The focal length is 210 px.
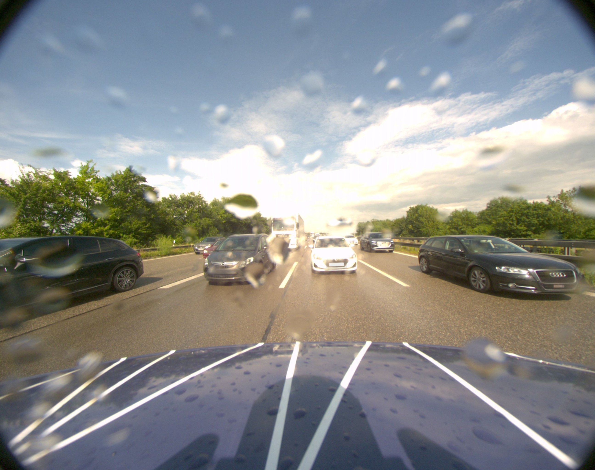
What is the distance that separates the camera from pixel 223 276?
6.13m

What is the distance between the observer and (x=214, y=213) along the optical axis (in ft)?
123

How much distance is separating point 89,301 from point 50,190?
16.4 m

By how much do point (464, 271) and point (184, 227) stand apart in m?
34.8

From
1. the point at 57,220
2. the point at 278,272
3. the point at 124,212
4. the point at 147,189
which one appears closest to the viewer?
the point at 278,272

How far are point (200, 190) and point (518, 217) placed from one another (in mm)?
50321

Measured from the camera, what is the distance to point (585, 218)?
26.2m

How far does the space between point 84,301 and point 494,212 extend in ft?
190

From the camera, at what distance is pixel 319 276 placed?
320 inches

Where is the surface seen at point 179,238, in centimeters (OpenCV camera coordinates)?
(-1480, 19, 2599)

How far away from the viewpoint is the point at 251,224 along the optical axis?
182 feet

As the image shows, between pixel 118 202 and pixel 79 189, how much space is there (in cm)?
314

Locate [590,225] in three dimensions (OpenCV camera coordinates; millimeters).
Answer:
(35510, -1464, 25458)

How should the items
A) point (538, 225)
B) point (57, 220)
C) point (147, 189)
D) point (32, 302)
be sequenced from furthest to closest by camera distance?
1. point (538, 225)
2. point (147, 189)
3. point (57, 220)
4. point (32, 302)

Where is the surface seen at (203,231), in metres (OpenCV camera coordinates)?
(-15.88, -1.04, 35.00)

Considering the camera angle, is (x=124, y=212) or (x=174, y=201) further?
(x=174, y=201)

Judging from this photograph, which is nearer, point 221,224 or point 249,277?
point 249,277

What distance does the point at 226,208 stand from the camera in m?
41.2

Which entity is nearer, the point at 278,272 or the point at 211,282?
the point at 211,282

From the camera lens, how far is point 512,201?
41576mm

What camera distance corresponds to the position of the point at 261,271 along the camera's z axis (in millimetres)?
7426

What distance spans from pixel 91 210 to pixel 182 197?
16121 millimetres

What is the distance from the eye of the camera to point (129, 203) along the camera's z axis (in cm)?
2077
